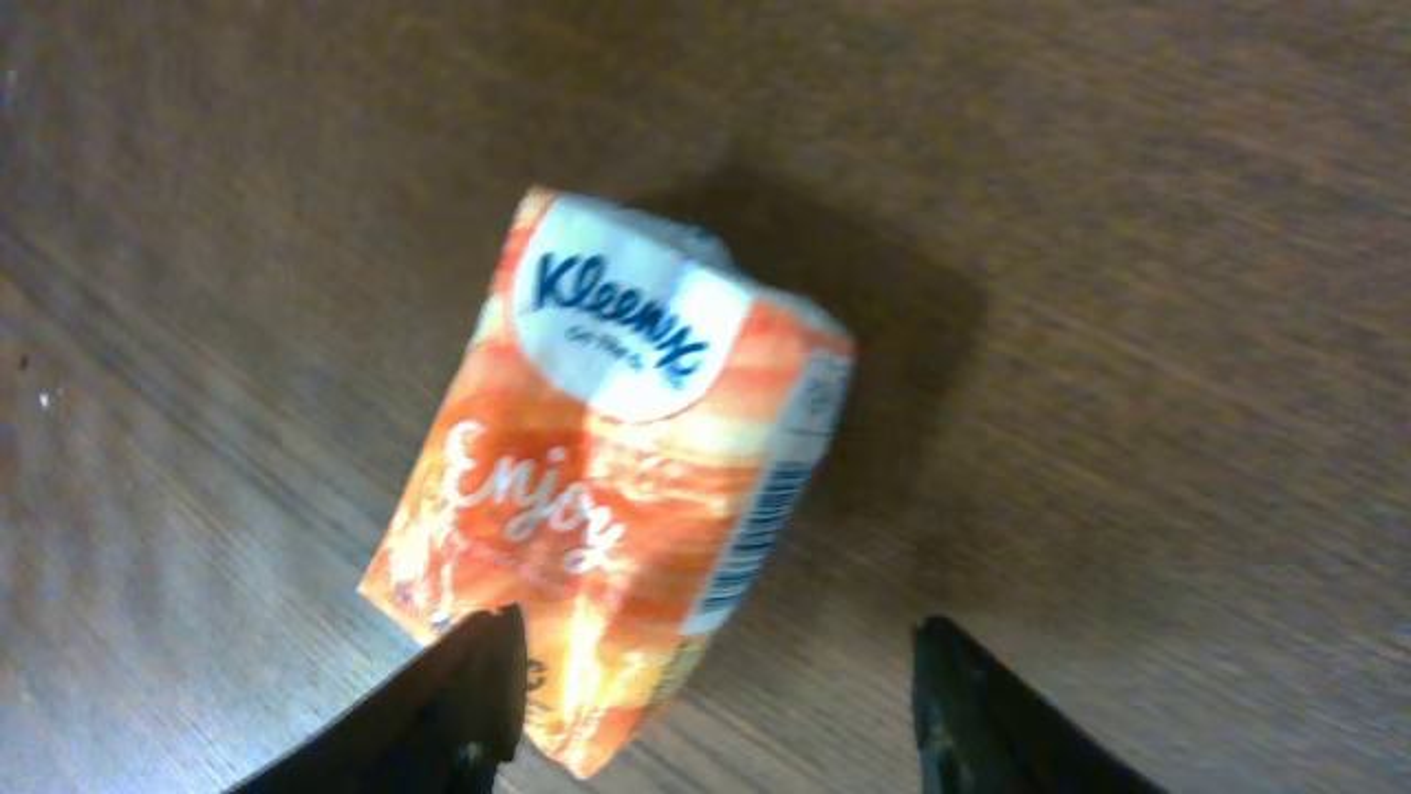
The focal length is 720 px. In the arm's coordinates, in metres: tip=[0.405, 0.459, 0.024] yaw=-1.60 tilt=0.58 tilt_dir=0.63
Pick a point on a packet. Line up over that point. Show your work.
Packet: pixel (629, 437)
Where the gripper would land: (727, 632)
Offset right in the image ≈ -0.011 m
Offset up in the image ≈ 0.029 m
Image right, in the arm's axes = (cos(yaw), sin(yaw)) = (cos(-1.60), sin(-1.60)) = (-0.029, -1.000)
Image up, in the arm's axes = (-sin(yaw), cos(yaw)) = (1.000, -0.029)
Move = offset right * image right + offset up * image up = -0.011 * (-0.029, -1.000) + 0.029 * (1.000, -0.029) = (0.029, 0.010) m
Target = tip + move = (0.405, 0.459) + (0.029, 0.010) = (0.434, 0.469) m
Length of the move = sqrt(0.029^2 + 0.010^2) = 0.031 m
Lined up already (within 0.02 m)? 0.031 >= 0.02, so no
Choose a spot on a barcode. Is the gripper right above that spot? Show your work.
Barcode: pixel (781, 488)
Where the gripper would land: (727, 632)
Offset right in the image ≈ 0.008 m
Offset up in the image ≈ 0.022 m
Image right, in the arm's axes = (cos(yaw), sin(yaw)) = (cos(-1.60), sin(-1.60)) = (-0.029, -1.000)
Image up, in the arm's axes = (-sin(yaw), cos(yaw)) = (1.000, -0.029)
Move = offset right * image right + offset up * image up = 0.008 * (-0.029, -1.000) + 0.022 * (1.000, -0.029) = (0.022, -0.009) m
Target = tip + move = (0.405, 0.459) + (0.022, -0.009) = (0.427, 0.450) m
Length of the move = sqrt(0.022^2 + (-0.009)^2) = 0.024 m
Lined up (within 0.02 m)? 0.024 >= 0.02, so no
